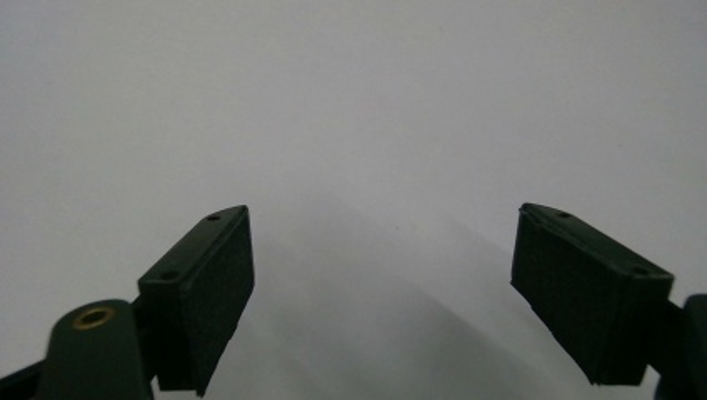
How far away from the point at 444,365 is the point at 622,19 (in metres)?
0.290

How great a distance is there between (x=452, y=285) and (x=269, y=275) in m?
0.063

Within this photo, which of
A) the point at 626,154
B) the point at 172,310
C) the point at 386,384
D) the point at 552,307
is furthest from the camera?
the point at 626,154

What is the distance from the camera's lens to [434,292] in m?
0.124

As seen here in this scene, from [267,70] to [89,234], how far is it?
0.360 feet

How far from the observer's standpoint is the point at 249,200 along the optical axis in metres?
0.138

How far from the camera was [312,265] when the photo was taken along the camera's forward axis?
125 millimetres

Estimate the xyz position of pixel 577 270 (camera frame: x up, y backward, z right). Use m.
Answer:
(-0.015, -0.074, 0.046)

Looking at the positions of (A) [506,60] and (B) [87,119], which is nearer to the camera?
(B) [87,119]

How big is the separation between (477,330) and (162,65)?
185 millimetres

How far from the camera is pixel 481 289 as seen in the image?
0.126m

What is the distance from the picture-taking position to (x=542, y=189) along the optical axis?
0.157 m

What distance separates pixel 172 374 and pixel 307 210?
0.263 feet

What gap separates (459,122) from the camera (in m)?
0.176

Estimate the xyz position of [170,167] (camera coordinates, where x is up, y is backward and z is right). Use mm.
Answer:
(13, -143, -72)

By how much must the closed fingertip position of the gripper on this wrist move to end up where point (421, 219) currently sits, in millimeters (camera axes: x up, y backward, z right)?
(-1, -28, 18)

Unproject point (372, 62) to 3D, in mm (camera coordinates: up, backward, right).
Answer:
(75, -199, 11)

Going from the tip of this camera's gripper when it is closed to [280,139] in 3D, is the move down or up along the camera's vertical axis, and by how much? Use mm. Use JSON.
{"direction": "up", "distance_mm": 33}

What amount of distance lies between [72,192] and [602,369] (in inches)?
6.61

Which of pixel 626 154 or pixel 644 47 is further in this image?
pixel 644 47

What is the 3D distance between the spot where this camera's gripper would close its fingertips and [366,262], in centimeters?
2.2

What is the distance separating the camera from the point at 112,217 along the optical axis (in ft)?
0.420

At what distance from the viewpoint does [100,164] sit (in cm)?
14.1

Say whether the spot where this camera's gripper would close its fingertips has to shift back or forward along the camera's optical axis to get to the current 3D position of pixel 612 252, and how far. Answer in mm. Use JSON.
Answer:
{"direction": "back", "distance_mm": 42}

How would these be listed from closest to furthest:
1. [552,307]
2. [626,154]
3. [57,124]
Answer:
[552,307] → [57,124] → [626,154]

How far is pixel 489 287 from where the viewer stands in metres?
0.127

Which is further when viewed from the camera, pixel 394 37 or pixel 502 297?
pixel 394 37
